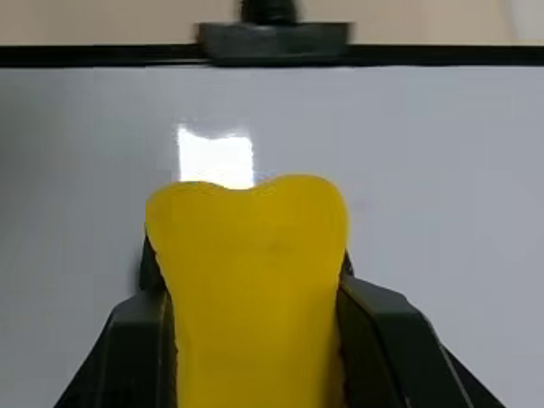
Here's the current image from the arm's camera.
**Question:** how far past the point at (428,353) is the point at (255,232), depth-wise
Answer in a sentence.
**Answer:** The point at (255,232) is farther from the camera than the point at (428,353) by 0.025 m.

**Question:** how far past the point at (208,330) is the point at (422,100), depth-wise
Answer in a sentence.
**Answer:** The point at (422,100) is farther from the camera than the point at (208,330) by 0.043 m.

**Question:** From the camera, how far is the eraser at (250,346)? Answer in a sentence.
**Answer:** The z-distance from the camera to the eraser at (250,346) is 0.092 m.

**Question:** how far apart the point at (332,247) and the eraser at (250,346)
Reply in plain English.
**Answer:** Straight-line distance, the point at (332,247) to the eraser at (250,346): 0.022 m.

